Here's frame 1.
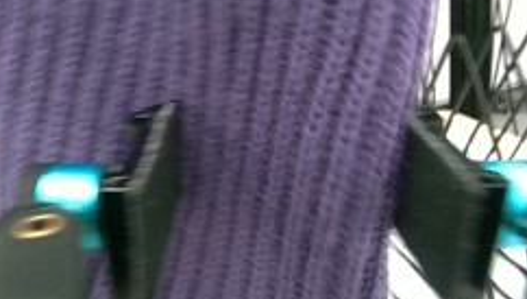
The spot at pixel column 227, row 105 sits 0.12m from the camera.
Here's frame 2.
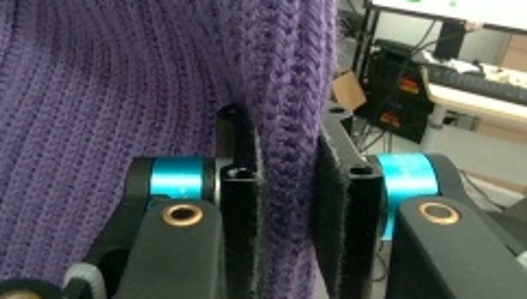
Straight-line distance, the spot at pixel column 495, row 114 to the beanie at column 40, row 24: 1.27m.
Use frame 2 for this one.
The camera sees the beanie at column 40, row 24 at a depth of 0.14m.
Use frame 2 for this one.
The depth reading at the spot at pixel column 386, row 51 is 2.69m.
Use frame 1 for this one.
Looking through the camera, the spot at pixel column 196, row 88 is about 0.12m away.
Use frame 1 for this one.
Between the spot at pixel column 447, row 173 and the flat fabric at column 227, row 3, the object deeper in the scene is the flat fabric at column 227, row 3.
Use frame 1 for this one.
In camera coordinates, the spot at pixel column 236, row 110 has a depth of 0.12m.
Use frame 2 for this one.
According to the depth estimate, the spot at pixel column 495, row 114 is 1.23m from the camera.
